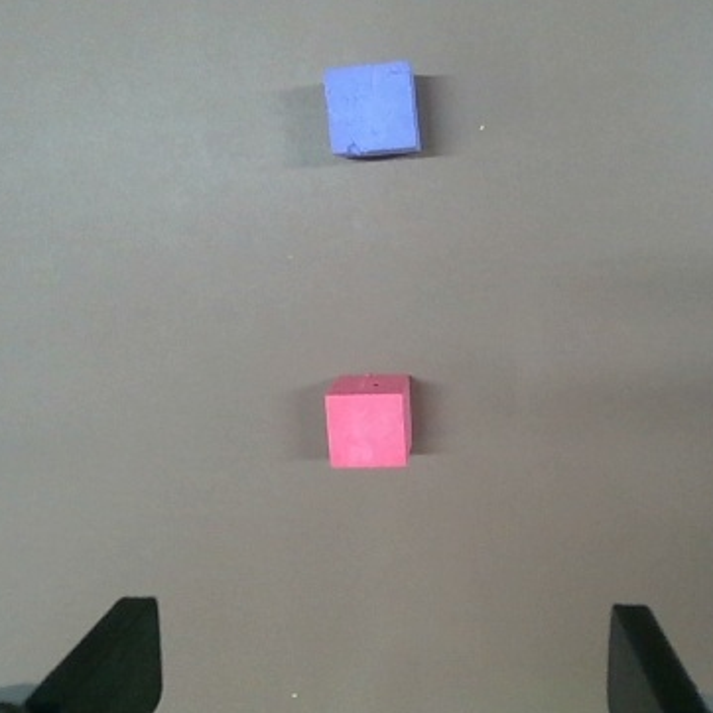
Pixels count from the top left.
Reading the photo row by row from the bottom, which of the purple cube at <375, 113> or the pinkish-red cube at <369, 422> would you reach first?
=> the pinkish-red cube
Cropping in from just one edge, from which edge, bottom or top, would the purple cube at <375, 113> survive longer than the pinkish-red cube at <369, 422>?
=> bottom
